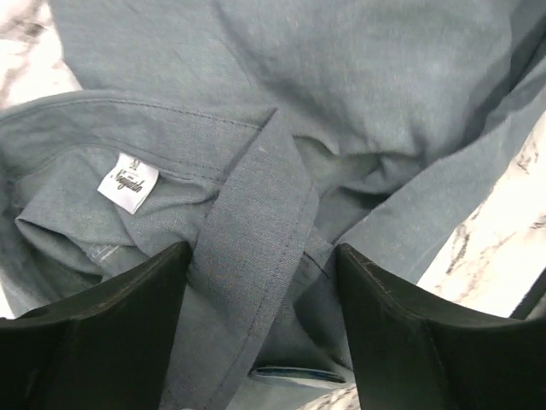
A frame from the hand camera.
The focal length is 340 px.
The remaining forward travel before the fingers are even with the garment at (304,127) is 0.060 metres.
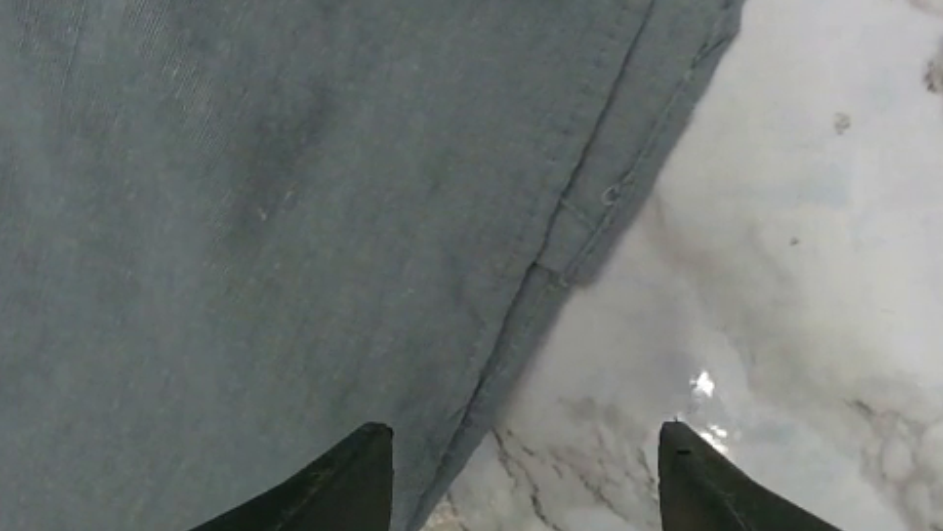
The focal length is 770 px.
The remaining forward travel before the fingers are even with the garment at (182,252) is 0.045 metres.
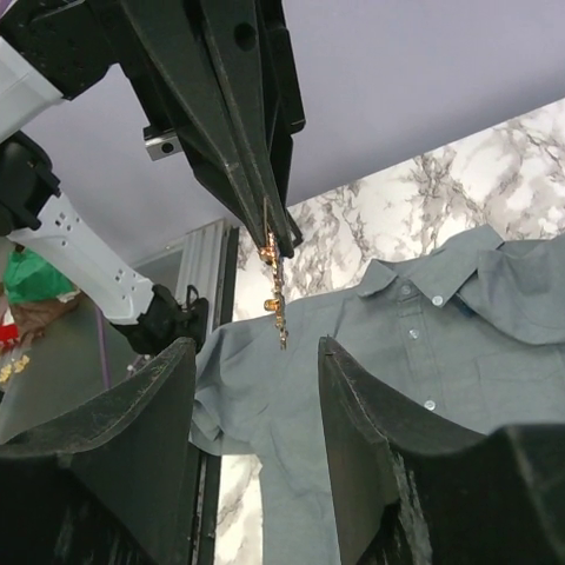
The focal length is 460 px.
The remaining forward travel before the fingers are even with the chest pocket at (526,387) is 0.137 metres.
